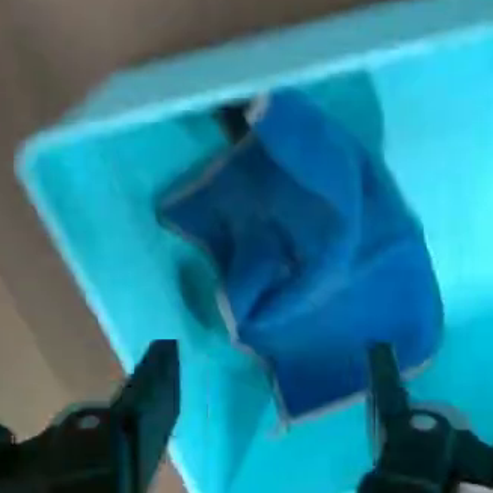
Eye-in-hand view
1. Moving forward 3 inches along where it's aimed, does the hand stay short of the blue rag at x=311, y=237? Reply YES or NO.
YES
